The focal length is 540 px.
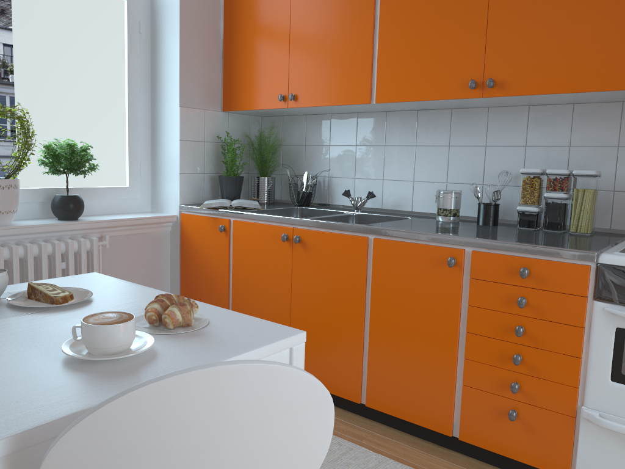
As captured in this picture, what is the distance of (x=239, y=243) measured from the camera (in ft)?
9.19

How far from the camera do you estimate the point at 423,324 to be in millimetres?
2164

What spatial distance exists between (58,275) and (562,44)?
236 cm

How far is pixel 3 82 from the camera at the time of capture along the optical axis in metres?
2.54

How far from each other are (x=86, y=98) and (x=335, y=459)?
2.17 m

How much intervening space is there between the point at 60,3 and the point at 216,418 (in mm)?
2656

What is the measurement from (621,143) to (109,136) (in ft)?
8.22

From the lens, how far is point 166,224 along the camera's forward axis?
312 cm

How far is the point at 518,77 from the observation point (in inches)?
85.0

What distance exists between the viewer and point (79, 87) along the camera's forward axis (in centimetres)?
283

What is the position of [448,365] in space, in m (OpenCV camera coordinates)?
(0.59, 0.53, 2.11)

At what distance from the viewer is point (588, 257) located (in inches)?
69.6

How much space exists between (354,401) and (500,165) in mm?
1298

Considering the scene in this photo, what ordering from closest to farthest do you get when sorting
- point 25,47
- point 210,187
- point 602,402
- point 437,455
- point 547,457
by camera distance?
point 602,402, point 547,457, point 437,455, point 25,47, point 210,187

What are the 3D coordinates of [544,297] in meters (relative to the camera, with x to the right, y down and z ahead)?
(0.85, 0.24, 1.86)

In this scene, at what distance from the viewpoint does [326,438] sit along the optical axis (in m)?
0.86

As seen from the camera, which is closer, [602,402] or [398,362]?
[602,402]

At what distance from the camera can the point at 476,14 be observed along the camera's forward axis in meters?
2.24

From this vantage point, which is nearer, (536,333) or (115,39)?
(536,333)

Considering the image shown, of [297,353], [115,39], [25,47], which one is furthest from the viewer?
[115,39]

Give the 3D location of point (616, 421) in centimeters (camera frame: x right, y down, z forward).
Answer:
(104, 62, 175)

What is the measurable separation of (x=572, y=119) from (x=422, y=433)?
1501mm

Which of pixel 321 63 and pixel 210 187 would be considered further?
pixel 210 187
